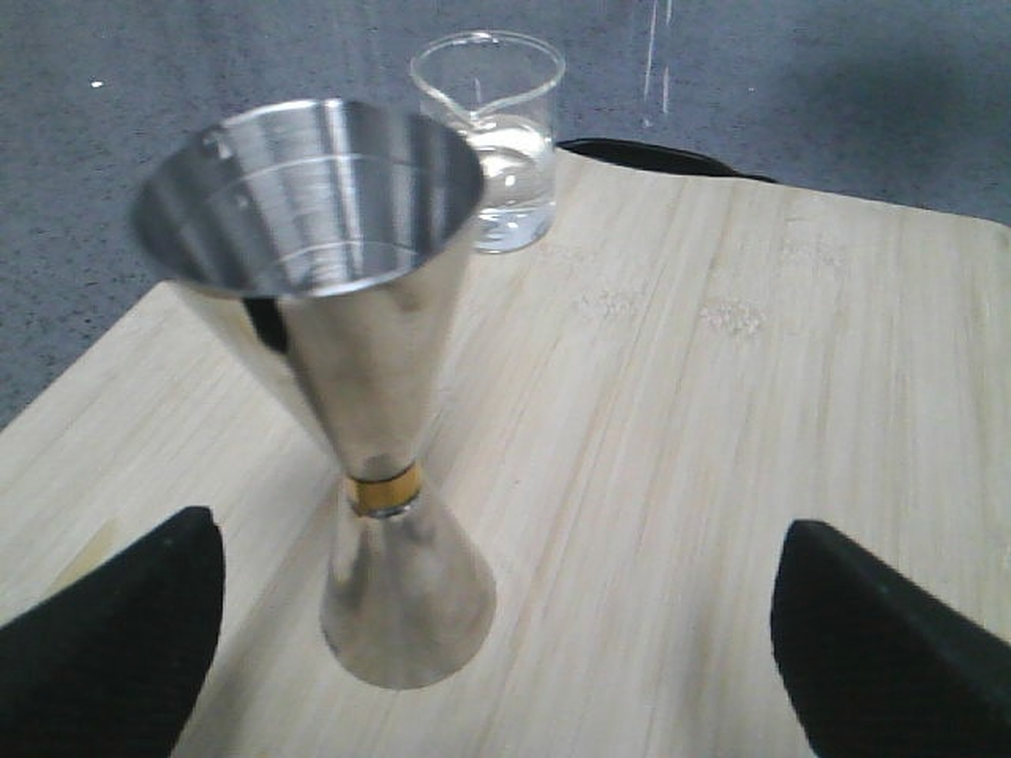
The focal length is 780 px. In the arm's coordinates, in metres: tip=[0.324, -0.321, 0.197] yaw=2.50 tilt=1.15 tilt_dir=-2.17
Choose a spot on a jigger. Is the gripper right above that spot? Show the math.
Jigger: pixel (340, 381)
Going straight down, the gripper lands at: (518, 734)
Error right in the picture ≈ -0.022 m
Error up in the picture ≈ 0.012 m
Picture right, in the arm's axes = (cos(yaw), sin(yaw)) = (cos(2.50), sin(2.50)) = (-0.801, 0.598)
Picture up, in the arm's axes = (-sin(yaw), cos(yaw)) = (-0.598, -0.801)
Move = error right × picture right + error up × picture up = -0.022 × (-0.801, 0.598) + 0.012 × (-0.598, -0.801) = (0.010, -0.023) m
New position = tip + move = (0.324, -0.321) + (0.010, -0.023) = (0.334, -0.344) m
Length of the move = √(0.010² + (-0.023)²) = 0.025 m
Lined up (within 0.02 m)? 0.025 ≥ 0.02, so no
